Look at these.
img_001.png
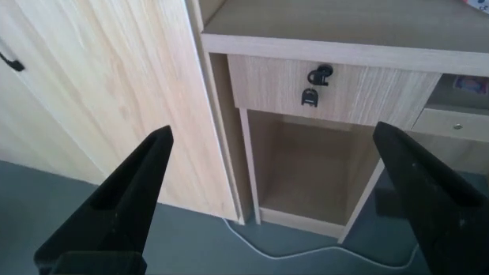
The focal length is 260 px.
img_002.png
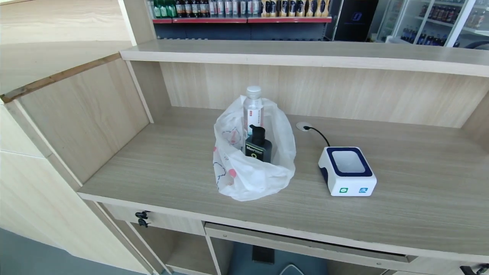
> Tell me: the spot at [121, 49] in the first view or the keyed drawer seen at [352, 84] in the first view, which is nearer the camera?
keyed drawer seen at [352, 84] in the first view
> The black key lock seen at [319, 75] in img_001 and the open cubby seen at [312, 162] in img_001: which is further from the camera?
open cubby
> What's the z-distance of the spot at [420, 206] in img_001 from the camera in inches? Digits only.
3.6
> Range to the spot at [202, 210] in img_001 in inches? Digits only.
32.3
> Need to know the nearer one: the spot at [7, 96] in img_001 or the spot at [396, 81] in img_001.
spot at [396, 81] in img_001
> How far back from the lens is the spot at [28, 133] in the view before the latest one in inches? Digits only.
30.1
